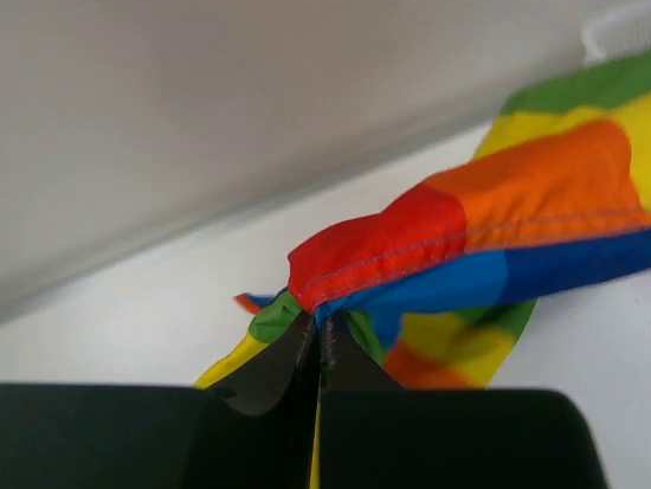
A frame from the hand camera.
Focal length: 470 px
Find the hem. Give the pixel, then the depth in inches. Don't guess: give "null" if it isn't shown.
376,255, 5.1 in

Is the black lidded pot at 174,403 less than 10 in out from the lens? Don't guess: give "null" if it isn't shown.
null

